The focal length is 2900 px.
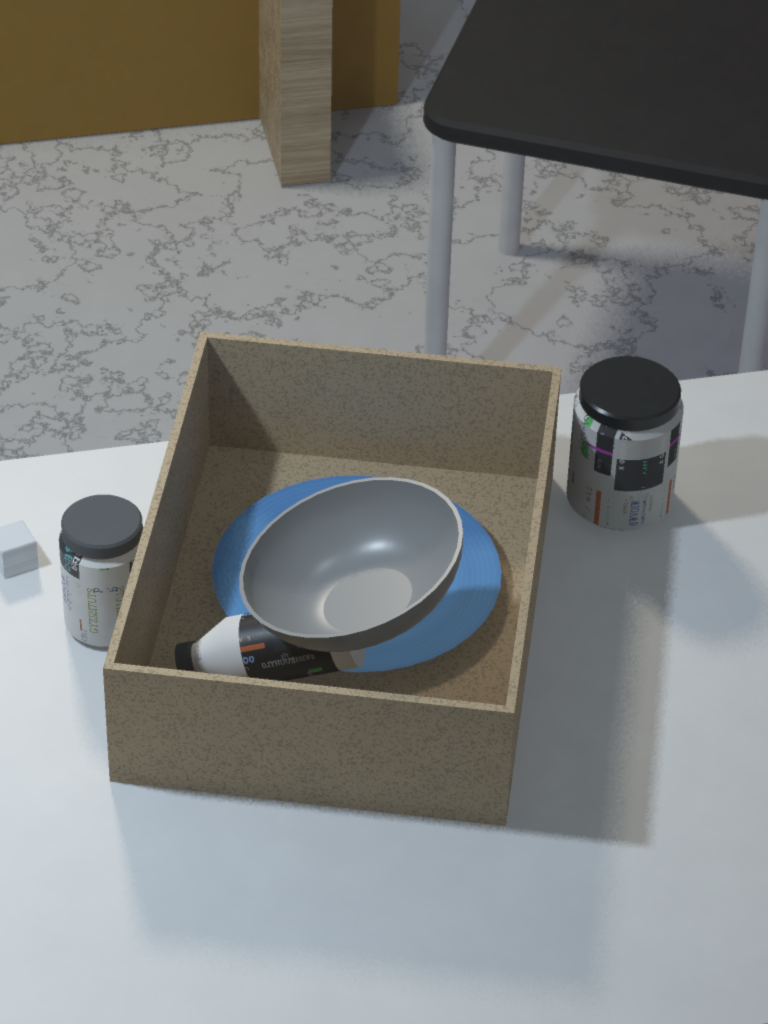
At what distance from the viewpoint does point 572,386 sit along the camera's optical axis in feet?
11.945

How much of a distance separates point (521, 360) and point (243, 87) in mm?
644

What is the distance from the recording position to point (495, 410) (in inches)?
94.84

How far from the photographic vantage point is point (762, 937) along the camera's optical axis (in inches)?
82.13

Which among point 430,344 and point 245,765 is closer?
point 245,765

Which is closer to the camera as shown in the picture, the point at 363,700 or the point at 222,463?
the point at 363,700

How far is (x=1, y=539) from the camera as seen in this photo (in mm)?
2341

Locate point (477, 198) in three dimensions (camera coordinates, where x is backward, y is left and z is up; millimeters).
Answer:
(-3938, -127, 425)

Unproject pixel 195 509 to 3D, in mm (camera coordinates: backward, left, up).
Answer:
(-2414, 157, 2)

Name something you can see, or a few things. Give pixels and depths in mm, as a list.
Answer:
- jar (625, 443): 2340 mm

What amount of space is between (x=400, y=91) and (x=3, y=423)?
89.5 centimetres

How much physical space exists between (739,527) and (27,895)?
2.264 ft

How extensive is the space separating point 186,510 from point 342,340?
1.339 metres

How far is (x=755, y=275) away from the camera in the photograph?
3.283 m

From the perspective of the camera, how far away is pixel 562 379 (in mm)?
3651

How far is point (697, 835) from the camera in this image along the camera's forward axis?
2.158 m

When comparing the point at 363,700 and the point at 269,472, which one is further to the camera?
the point at 269,472

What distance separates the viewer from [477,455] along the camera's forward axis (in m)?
2.444
